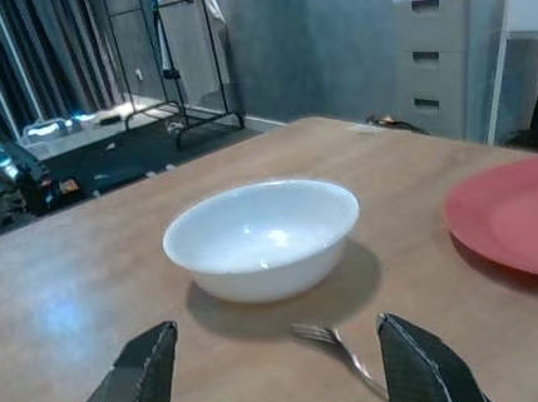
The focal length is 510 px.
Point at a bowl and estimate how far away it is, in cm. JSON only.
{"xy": [261, 237], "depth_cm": 42.6}
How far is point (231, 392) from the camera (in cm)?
29.3
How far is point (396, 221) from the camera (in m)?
0.422
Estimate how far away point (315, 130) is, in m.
0.707
